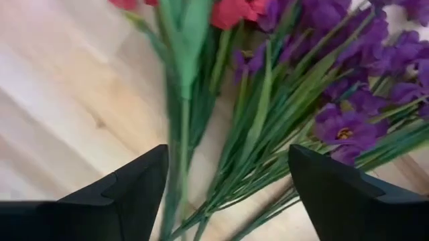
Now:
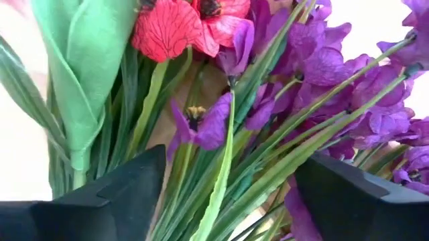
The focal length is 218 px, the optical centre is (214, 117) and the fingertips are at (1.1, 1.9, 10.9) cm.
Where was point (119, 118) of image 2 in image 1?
[205, 65]
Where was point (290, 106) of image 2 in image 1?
[309, 44]
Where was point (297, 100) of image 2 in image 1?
[313, 38]
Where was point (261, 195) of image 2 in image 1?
[292, 107]
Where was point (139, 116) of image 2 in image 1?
[214, 64]
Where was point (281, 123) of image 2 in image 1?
[304, 56]
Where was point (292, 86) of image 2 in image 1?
[310, 33]
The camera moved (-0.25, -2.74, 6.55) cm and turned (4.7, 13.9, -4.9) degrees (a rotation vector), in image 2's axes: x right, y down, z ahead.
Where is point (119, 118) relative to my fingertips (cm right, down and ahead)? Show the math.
In image 1: (205, 65)
Lens distortion: small
Without the rotation = (205, 65) rotated by (-4.7, -13.9, 4.9) degrees = (155, 79)
Disparity in y = 79 - 118 = -39 px
Pixels from centre = 79 - 117 = -38 px
Depth = (focal length * move down - pixels from centre * move ahead) / disparity = (218 * (-2.74) - (-38) * 6.55) / (-39) = (-597.32 - (-248.9)) / (-39) = -348.42 / (-39) = 8.9 cm
Right of the camera = (x - centre x) * depth / focal length = (119 - 214) * 8.9 / 218 = -3.9 cm
Down from the camera = (y - centre y) * depth / focal length = (118 - 117) * 8.9 / 218 = 0.0 cm
Offset = (right, down, depth) - fingertips = (-3.9, 0.0, 8.9) - (1.1, 1.9, 10.9) = (-5.0, -1.9, -2.0) cm
Would the fingertips close on that exact spot? no
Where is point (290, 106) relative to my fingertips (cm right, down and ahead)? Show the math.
In image 1: (309, 44)
Lens distortion: small
Without the rotation = (309, 44) rotated by (-4.7, -13.9, 4.9) degrees = (254, 73)
Disparity in x = 254 - 290 = -36 px
Pixels from centre = 254 - 214 = 40 px
Depth = (focal length * move right - pixels from centre * move ahead) / disparity = (218 * (-0.25) - 40 * 6.55) / (-36) = (-54.5 - 262) / (-36) = -316.5 / (-36) = 8.8 cm
Right of the camera = (x - centre x) * depth / focal length = (290 - 214) * 8.8 / 218 = 3.1 cm
Down from the camera = (y - centre y) * depth / focal length = (106 - 117) * 8.8 / 218 = -0.4 cm
Offset = (right, down, depth) - fingertips = (3.1, -0.4, 8.8) - (1.1, 1.9, 10.9) = (2.0, -2.3, -2.1) cm
Would the fingertips close on that exact spot? no
